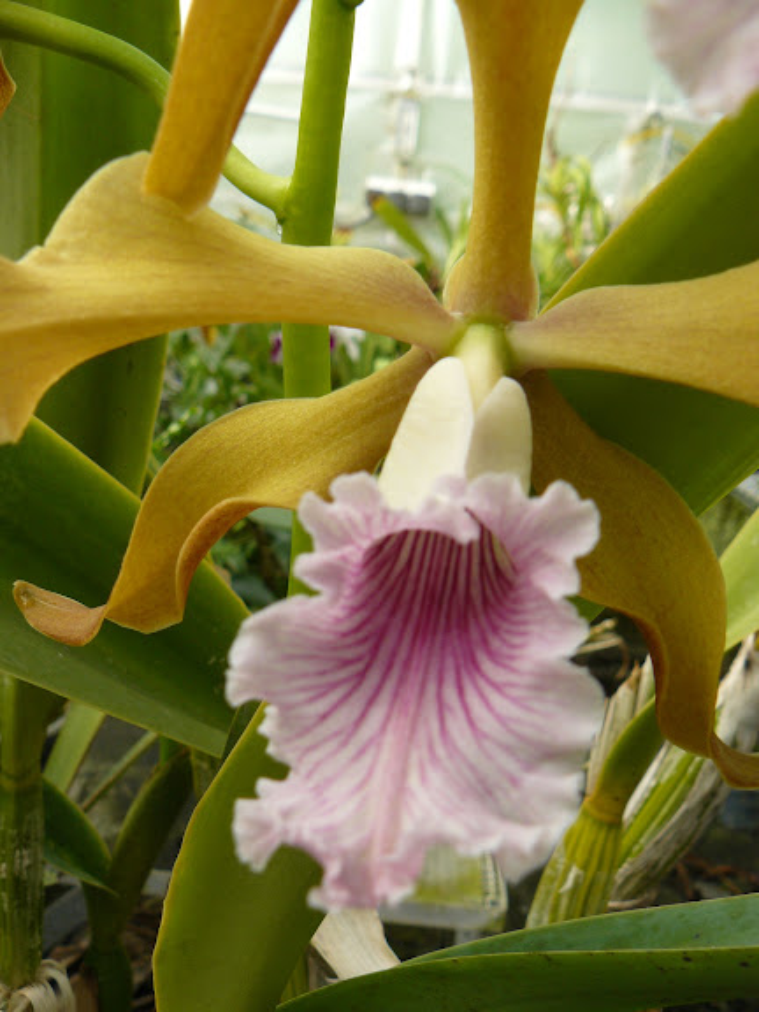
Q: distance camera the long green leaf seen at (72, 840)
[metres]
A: 0.376
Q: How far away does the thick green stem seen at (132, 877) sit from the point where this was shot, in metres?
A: 0.375
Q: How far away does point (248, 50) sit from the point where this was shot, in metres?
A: 0.229
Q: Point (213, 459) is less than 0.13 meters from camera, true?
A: no
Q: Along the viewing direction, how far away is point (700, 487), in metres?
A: 0.275
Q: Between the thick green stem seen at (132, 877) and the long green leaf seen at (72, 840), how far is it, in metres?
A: 0.018
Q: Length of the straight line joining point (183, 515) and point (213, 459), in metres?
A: 0.012
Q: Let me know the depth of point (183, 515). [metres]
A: 0.269
